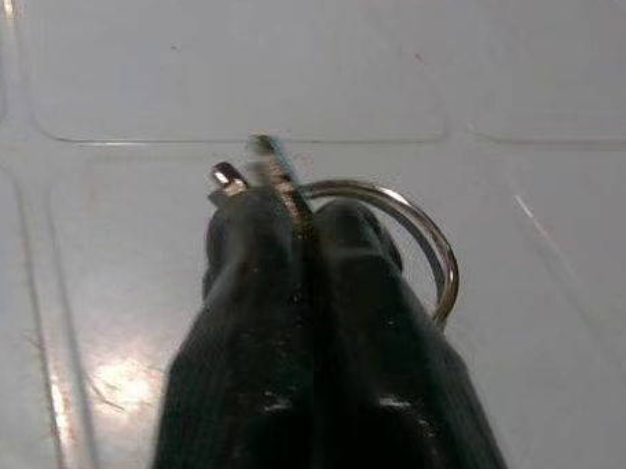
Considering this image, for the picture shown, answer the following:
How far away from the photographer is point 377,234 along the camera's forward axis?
0.101 meters

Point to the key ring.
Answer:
(421, 240)

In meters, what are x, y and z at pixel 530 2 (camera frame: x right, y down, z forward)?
(0.078, -0.084, 0.203)

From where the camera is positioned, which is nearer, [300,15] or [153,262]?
[153,262]

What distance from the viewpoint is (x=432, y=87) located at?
159 millimetres

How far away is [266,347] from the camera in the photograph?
0.213 ft

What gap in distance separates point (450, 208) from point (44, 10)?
0.373 ft

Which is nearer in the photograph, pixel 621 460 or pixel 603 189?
pixel 621 460

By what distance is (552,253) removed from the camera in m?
0.133

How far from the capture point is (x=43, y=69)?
0.408 feet

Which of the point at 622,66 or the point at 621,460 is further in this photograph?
the point at 622,66

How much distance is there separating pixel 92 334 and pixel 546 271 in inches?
3.83

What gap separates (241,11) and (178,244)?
8.3 centimetres

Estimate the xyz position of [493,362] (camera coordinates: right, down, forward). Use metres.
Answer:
(0.034, 0.025, 0.111)

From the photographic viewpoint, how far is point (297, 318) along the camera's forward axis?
0.231 feet

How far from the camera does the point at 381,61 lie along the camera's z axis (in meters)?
0.159

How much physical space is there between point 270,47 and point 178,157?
0.050 meters

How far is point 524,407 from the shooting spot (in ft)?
0.354
